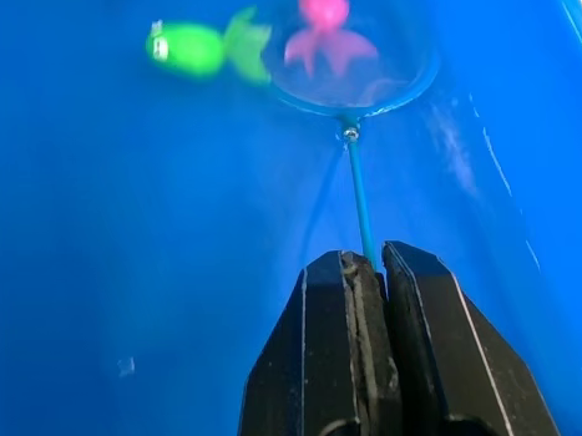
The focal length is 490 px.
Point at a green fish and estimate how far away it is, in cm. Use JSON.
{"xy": [193, 49], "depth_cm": 16.0}
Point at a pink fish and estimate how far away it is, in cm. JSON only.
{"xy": [325, 21], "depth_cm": 17.1}
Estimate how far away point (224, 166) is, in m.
0.160
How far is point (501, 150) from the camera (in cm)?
17.0
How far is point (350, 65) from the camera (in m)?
0.168
